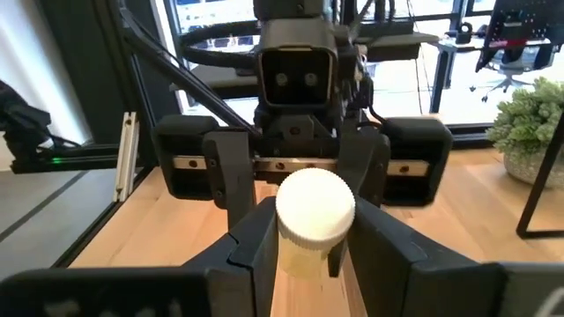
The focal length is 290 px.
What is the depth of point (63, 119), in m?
2.290
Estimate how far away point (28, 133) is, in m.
0.530
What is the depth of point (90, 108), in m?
2.402
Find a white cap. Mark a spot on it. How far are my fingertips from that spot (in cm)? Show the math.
Where the fingertips would meet: at (314, 207), depth ≈ 10.9 cm
White cap: at (314, 196), depth ≈ 9.4 cm
Ahead = object depth − fingertip depth = 9.4 − 10.9 = -1.5 cm
Right of the fingertips ≈ -0.2 cm
Down from the fingertips ≈ -0.6 cm
Distance = √(ahead² + right² + down²) = √((-1.5)² + (-0.2)² + (-0.6)²) = 1.6 cm
